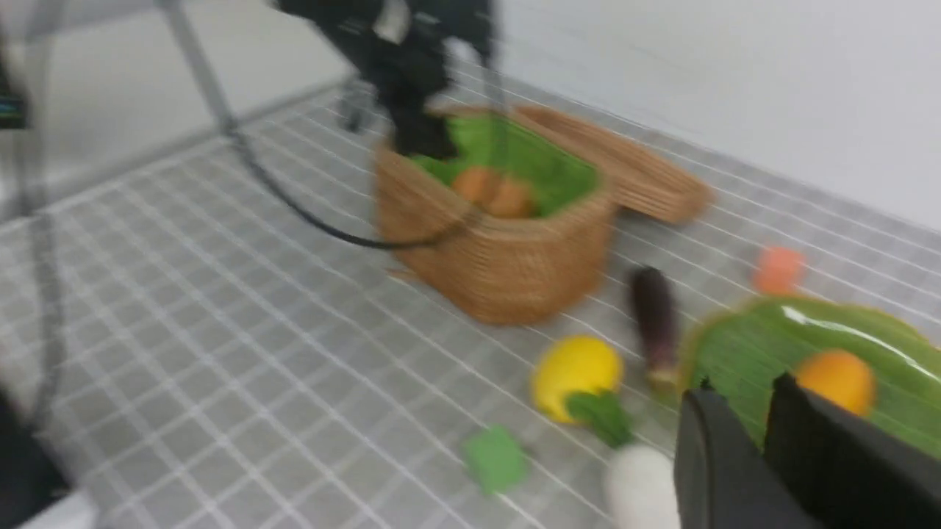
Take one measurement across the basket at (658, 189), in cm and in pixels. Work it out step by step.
Physical span ≈ 26.6 cm
Opposite edges: (515, 108), (699, 214)
Span in the image = √((699 - 515)² + (214 - 108)²) = 212 px
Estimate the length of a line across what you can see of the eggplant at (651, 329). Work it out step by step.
Physical span ≈ 3.6 cm
Opposite edges: (638, 332), (676, 324)
Span in the image = √((676 - 638)² + (332 - 324)²) = 39 px
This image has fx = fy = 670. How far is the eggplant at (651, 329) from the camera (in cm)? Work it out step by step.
Distance = focal length × physical span / span in the image = 670 × 3.6 / 39 = 61.8 cm
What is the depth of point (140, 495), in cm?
53.2
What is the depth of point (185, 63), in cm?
94.3
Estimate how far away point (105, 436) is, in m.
0.577
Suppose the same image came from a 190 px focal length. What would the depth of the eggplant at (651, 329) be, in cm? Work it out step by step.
Distance = focal length × physical span / span in the image = 190 × 3.6 / 39 = 17.5 cm
